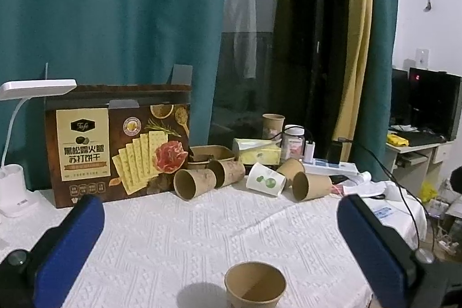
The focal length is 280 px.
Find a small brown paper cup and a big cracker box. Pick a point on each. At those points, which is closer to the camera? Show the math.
Small brown paper cup: pixel (191, 183), depth ≈ 64.4 cm
Big cracker box: pixel (115, 143), depth ≈ 55.4 cm
Depths: 55.4 < 64.4
Answer: big cracker box
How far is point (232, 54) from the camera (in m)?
1.315
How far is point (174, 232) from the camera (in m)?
0.491
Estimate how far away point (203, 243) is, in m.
0.468
